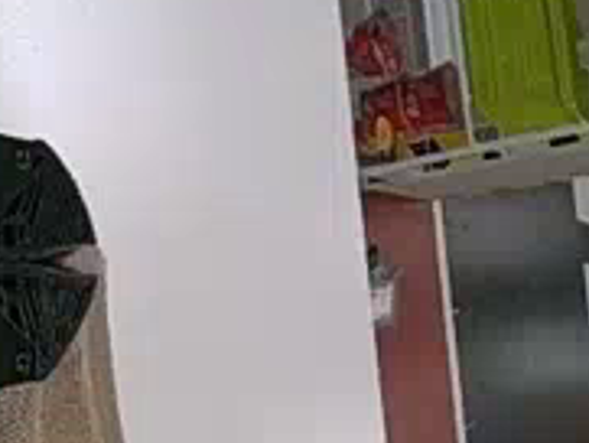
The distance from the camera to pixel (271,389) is 40 cm.
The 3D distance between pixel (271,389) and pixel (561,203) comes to 566 cm.
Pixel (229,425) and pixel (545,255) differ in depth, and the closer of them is pixel (229,425).
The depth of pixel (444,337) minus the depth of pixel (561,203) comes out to -264 cm.
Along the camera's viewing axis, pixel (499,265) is 387 cm out.
